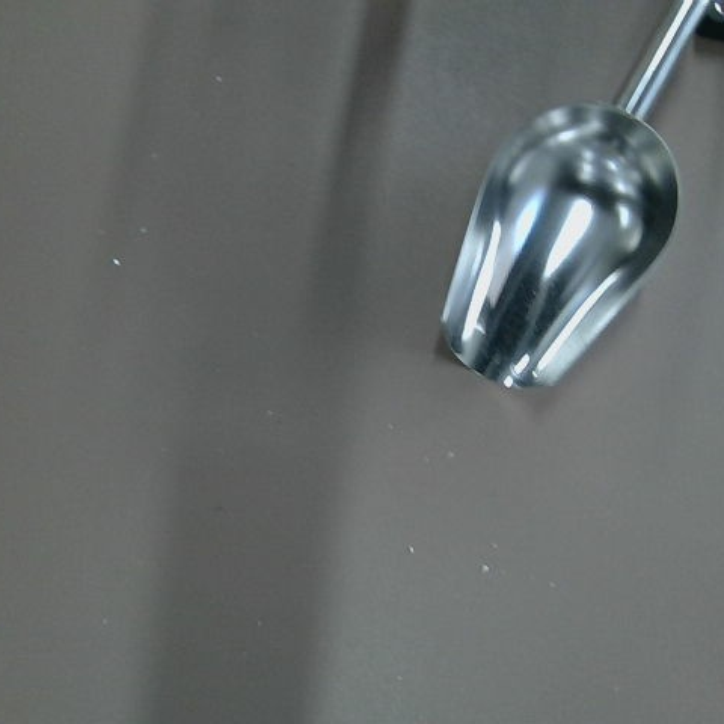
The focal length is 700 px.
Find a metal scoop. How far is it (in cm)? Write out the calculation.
Position in the image: (573, 214)
Edges: (505, 144), (671, 227)
Apparent size = √((671 − 505)² + (227 − 144)²) = 186 px
Actual size ≈ 9.3 cm
Distance = focal length × actual size / apparent size = 700 × 9.3 / 186 = 35.0 cm
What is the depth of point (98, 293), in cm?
38.6
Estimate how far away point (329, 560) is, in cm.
37.6
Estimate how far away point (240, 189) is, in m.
0.390
